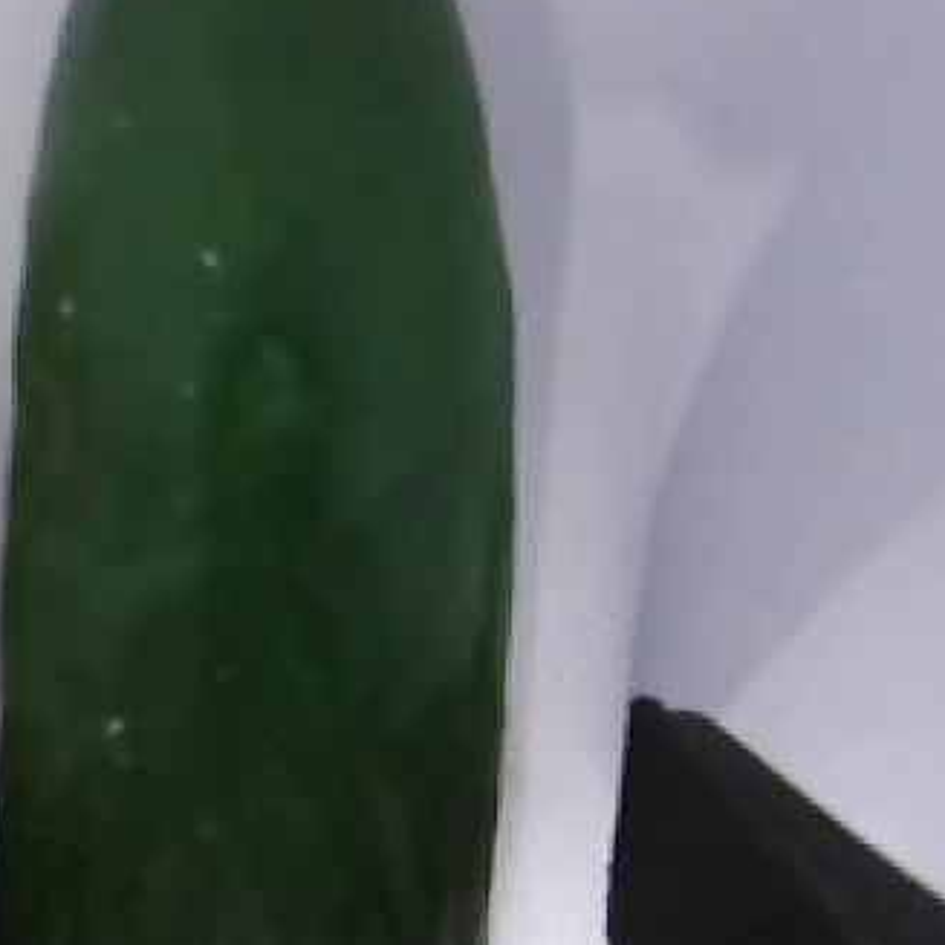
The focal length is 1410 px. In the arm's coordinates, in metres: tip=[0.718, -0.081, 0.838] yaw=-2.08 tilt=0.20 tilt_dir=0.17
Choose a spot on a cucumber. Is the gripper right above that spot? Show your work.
Cucumber: at (249, 599)
Spot straight below the gripper: (256, 812)
Offset right in the image ≈ 0.001 m
Offset up in the image ≈ 0.025 m
Image right, in the arm's axes = (cos(yaw), sin(yaw)) = (cos(-2.08), sin(-2.08)) = (-0.487, -0.873)
Image up, in the arm's axes = (-sin(yaw), cos(yaw)) = (0.873, -0.487)
Move = offset right * image right + offset up * image up = 0.001 * (-0.487, -0.873) + 0.025 * (0.873, -0.487) = (0.021, -0.013) m
Target = tip + move = (0.718, -0.081) + (0.021, -0.013) = (0.739, -0.094) m
Distance to move = sqrt(0.021^2 + (-0.013)^2) = 0.025 m
Lined up (within 0.02 m)? 0.025 >= 0.02, so no
